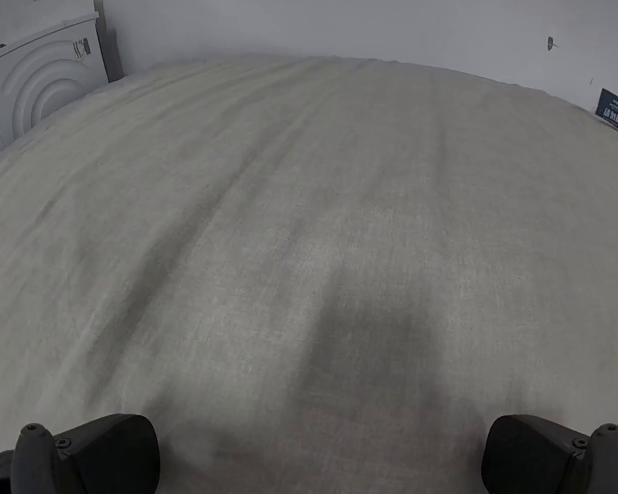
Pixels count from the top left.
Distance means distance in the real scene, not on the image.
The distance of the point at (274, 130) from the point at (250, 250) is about 0.141 m.
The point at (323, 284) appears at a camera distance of 0.115 m.
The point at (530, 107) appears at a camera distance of 0.385 m.
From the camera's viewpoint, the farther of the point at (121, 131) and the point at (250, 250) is the point at (121, 131).
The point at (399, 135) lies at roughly 0.219 m from the camera.
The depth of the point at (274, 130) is 0.230 m.
